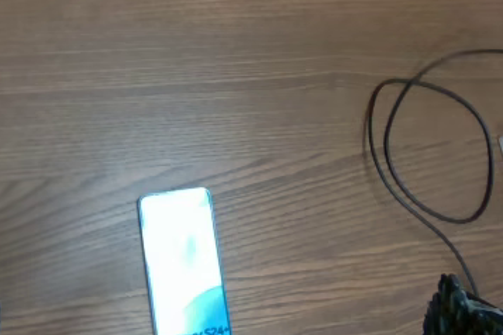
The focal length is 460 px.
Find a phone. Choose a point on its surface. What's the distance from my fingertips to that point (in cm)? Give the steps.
Where the fingertips would meet: pixel (212, 307), depth ≈ 9.5 cm
Phone: pixel (189, 301), depth ≈ 45.9 cm
Forward = object depth - fingertip depth = 45.9 - 9.5 = 36.4 cm
Right of the fingertips ≈ -2.6 cm
Down from the fingertips ≈ 12.3 cm
Total distance = √(forward² + right² + down²) = √(36.4² + (-2.6)² + 12.3²) = 38.5 cm
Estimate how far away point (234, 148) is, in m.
0.523
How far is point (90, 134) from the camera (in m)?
0.480
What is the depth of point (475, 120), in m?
0.644
